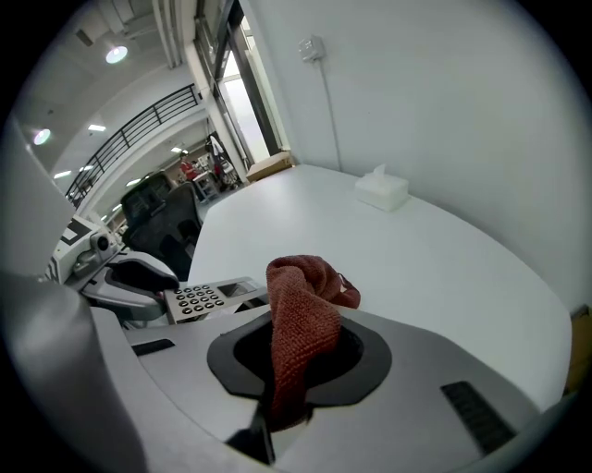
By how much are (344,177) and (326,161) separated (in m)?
0.224

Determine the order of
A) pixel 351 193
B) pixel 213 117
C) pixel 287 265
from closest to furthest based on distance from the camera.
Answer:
pixel 287 265, pixel 351 193, pixel 213 117

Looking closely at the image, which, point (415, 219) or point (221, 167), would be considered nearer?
point (415, 219)

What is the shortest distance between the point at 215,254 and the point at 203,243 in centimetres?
11.0

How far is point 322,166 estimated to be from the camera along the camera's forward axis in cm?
67.3

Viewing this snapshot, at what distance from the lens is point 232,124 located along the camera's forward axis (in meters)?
2.374

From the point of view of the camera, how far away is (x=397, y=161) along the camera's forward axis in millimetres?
344

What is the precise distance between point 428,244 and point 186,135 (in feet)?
19.085

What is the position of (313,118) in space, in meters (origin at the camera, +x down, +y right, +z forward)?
(-0.526, 0.048, 0.521)

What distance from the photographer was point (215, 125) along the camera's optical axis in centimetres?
271.4

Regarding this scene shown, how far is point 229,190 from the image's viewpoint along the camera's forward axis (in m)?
3.616

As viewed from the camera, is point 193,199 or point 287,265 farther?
point 193,199

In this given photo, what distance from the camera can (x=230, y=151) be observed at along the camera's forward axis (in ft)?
10.450

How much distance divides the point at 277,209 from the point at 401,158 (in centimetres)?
40.6

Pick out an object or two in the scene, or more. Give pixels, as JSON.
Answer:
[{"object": "bunched rust-red woven cloth", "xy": [302, 318]}]

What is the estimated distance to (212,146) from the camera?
114.37 inches

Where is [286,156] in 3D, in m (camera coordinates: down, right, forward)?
(-0.485, -0.099, 0.791)

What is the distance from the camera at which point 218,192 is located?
3.591m
